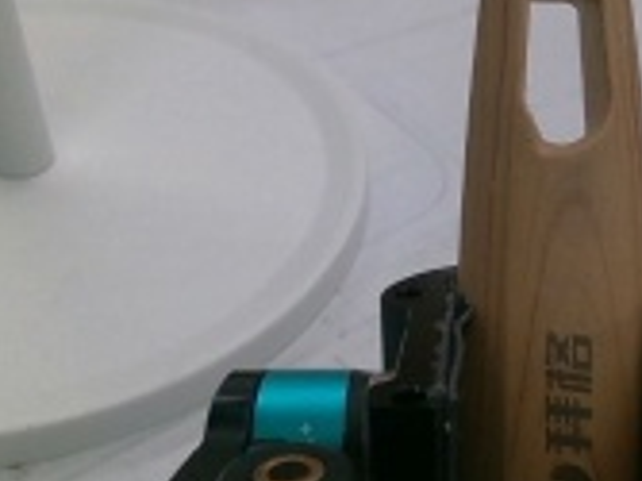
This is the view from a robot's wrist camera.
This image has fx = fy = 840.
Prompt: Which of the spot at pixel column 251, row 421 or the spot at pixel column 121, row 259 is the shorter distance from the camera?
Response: Measured from the camera, the closer of the spot at pixel column 251, row 421 and the spot at pixel column 121, row 259 is the spot at pixel column 251, row 421.

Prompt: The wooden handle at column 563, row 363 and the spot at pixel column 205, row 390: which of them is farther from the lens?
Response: Of the wooden handle at column 563, row 363 and the spot at pixel column 205, row 390, the one with the larger depth is the spot at pixel column 205, row 390.

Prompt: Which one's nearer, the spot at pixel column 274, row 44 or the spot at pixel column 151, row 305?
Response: The spot at pixel column 274, row 44 and the spot at pixel column 151, row 305 differ in depth, and the closer of them is the spot at pixel column 151, row 305.

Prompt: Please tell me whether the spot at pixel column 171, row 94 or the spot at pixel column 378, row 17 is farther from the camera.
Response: Depth comparison of the spot at pixel column 171, row 94 and the spot at pixel column 378, row 17: the farther is the spot at pixel column 378, row 17.

